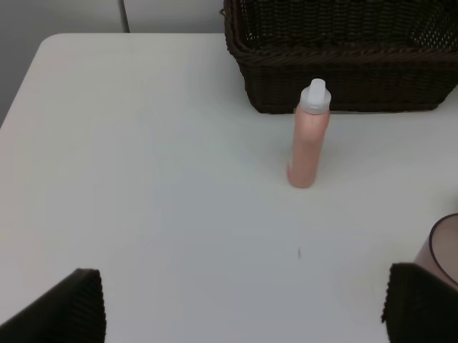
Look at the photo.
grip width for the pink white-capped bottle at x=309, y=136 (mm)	28
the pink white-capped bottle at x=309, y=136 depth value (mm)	408
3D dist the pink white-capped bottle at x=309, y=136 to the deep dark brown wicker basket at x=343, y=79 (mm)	121
